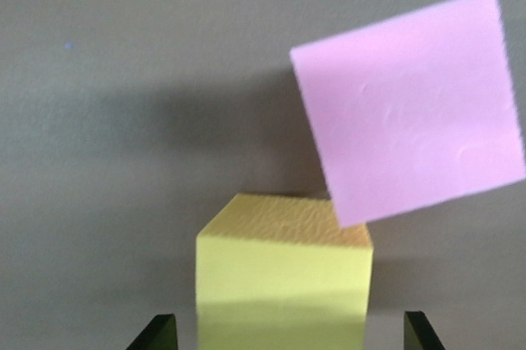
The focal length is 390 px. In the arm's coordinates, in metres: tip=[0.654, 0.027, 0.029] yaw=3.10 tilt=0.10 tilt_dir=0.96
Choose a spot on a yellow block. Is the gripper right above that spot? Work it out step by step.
Yellow block: pixel (283, 312)
Spot straight below the gripper: (290, 319)
Gap right in the picture ≈ 0.001 m
Gap up in the picture ≈ 0.019 m
Picture right, in the arm's axes = (cos(yaw), sin(yaw)) = (cos(3.10), sin(3.10)) = (-0.999, 0.042)
Picture up, in the arm's axes = (-sin(yaw), cos(yaw)) = (-0.042, -0.999)
Move = gap right × picture right + gap up × picture up = 0.001 × (-0.999, 0.042) + 0.019 × (-0.042, -0.999) = (-0.002, -0.019) m
Target = tip + move = (0.654, 0.027) + (-0.002, -0.019) = (0.652, 0.008) m
Length of the move = √((-0.002)² + (-0.019)²) = 0.019 m
Lined up (within 0.02 m)? 0.019 < 0.02, so yes
